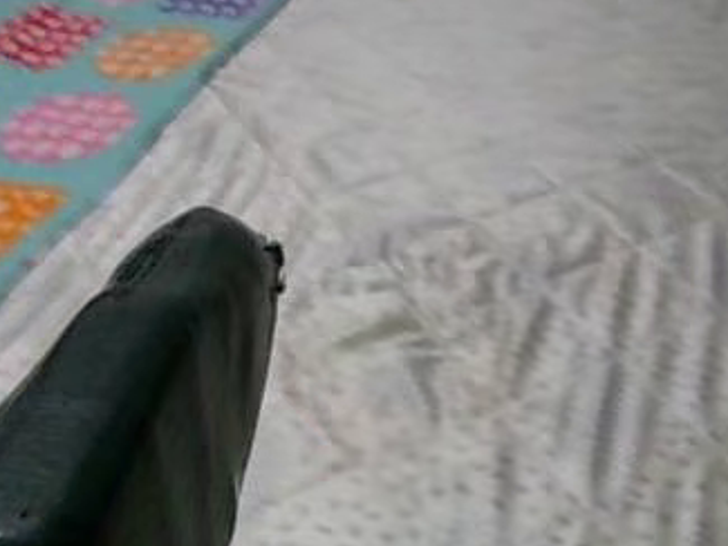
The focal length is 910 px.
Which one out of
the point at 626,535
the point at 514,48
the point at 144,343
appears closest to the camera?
the point at 144,343

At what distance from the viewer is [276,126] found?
872 mm

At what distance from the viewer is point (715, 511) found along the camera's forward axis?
1.651 ft

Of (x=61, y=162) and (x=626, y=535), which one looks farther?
(x=61, y=162)

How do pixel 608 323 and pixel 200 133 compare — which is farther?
pixel 200 133

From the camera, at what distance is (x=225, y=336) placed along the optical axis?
0.082 metres

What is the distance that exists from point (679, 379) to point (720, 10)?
60.6 cm

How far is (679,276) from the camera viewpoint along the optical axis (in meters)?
0.658

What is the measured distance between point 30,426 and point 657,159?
0.775m

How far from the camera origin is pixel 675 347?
60.2 centimetres

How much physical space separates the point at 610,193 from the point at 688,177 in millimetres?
74

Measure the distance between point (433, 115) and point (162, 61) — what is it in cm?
31.5

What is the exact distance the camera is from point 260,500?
54.3 cm

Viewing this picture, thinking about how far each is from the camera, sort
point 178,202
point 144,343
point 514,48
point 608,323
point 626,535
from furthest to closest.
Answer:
point 514,48
point 178,202
point 608,323
point 626,535
point 144,343

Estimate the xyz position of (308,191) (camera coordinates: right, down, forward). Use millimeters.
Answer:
(-47, -70, 785)

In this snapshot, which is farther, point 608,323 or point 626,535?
point 608,323

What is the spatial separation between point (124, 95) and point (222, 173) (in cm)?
18.8

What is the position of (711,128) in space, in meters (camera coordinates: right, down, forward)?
(0.322, -0.133, 0.810)

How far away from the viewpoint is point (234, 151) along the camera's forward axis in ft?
2.775

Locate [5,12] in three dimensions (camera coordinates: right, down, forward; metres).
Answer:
(-0.414, -0.305, 1.100)

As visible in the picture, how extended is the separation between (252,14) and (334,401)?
2.019 ft

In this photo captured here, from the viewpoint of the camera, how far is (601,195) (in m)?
0.743

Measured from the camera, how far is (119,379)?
67 mm
